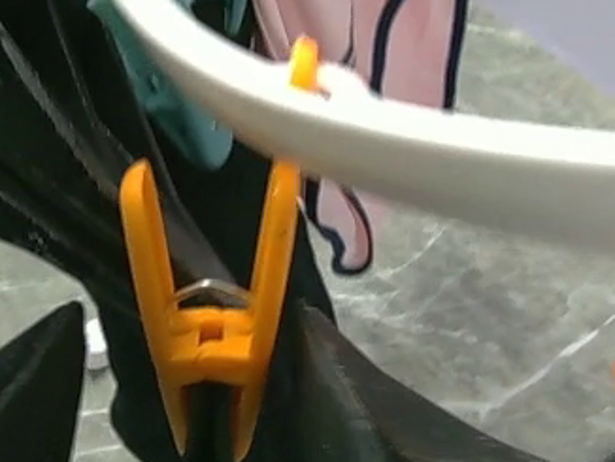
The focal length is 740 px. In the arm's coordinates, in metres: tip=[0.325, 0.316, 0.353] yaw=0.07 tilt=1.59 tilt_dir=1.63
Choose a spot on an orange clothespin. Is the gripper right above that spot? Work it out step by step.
Orange clothespin: pixel (206, 319)
Where the gripper would land: (184, 322)
Gap right in the image ≈ 0.008 m
Gap up in the image ≈ -0.013 m
Image right, in the arm's axes = (cos(yaw), sin(yaw)) = (cos(0.07), sin(0.07)) = (0.998, 0.070)
Image up, in the arm's axes = (-sin(yaw), cos(yaw)) = (-0.070, 0.998)
Move = gap right · image right + gap up · image up = 0.008 · (0.998, 0.070) + (-0.013) · (-0.070, 0.998) = (0.009, -0.012) m
New position = tip + move = (0.325, 0.316) + (0.009, -0.012) = (0.334, 0.304) m
Distance to move = √(0.009² + (-0.012)²) = 0.015 m
Lined up (within 0.02 m)? 0.015 < 0.02, so yes
